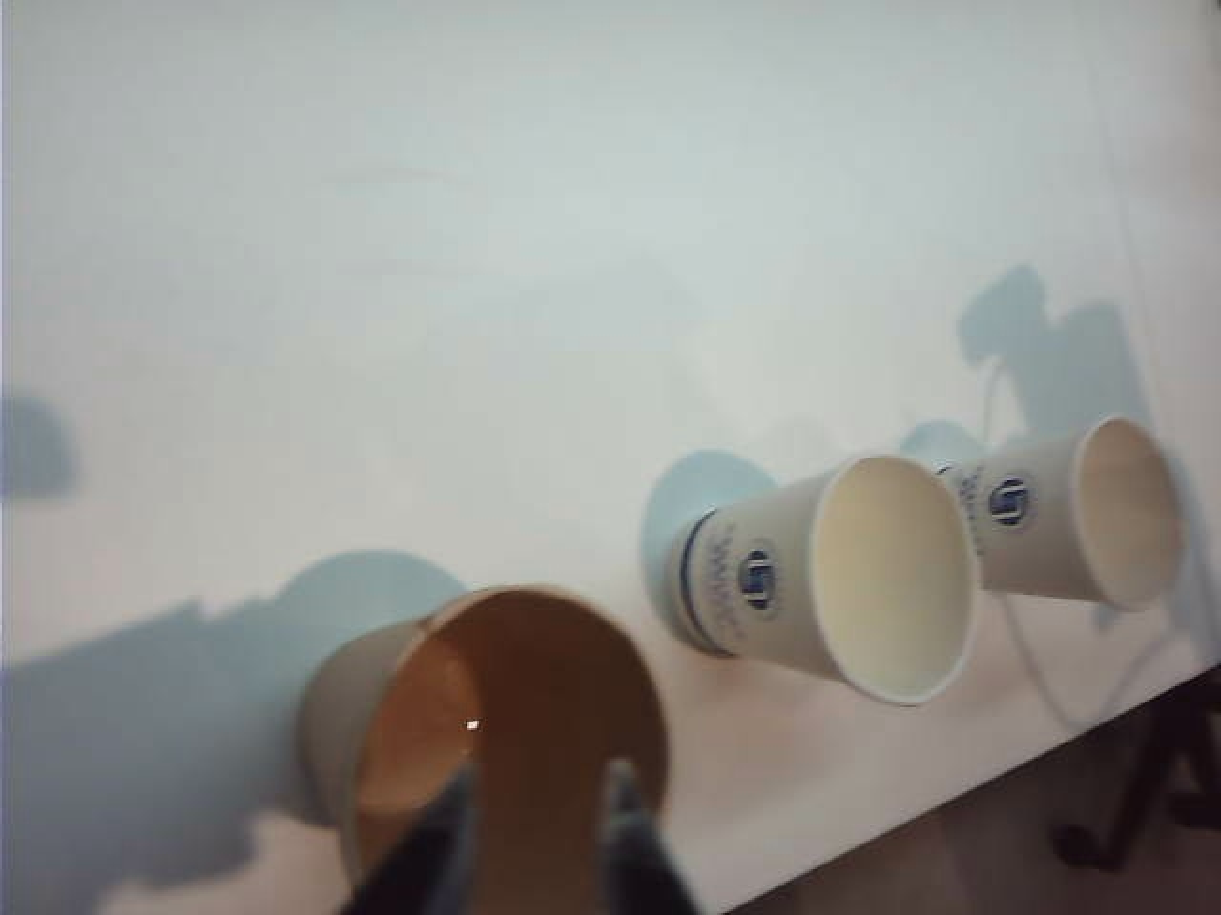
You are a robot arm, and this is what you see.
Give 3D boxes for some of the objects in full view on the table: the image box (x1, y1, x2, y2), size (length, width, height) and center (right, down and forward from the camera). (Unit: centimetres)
white paper cup: [670, 456, 977, 705], [6.9, 6.7, 8.6], [6.2, 4.0, 28.9] cm

